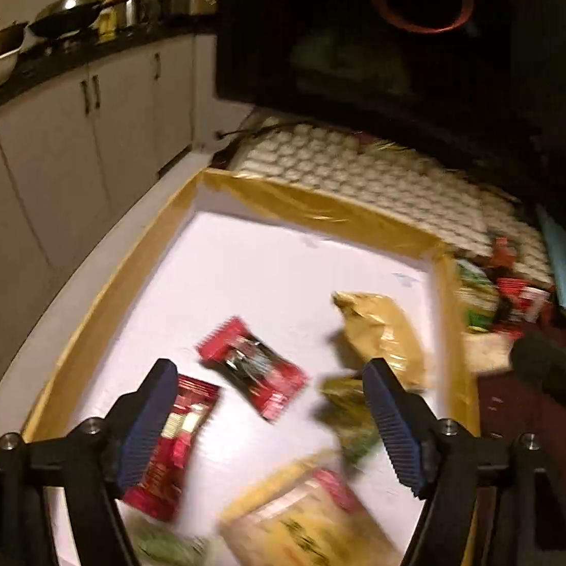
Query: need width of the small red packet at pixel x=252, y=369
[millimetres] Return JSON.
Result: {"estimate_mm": 30}
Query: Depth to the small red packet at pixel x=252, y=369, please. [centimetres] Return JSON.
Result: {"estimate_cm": 17.9}
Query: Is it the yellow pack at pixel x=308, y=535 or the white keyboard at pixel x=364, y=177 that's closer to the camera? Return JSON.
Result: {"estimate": "yellow pack"}
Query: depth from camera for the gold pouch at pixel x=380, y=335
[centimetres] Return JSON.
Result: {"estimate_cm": 18.7}
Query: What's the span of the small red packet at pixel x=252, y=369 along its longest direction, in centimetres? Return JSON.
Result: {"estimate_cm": 6.3}
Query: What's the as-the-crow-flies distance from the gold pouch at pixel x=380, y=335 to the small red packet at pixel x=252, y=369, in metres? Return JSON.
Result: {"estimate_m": 0.081}
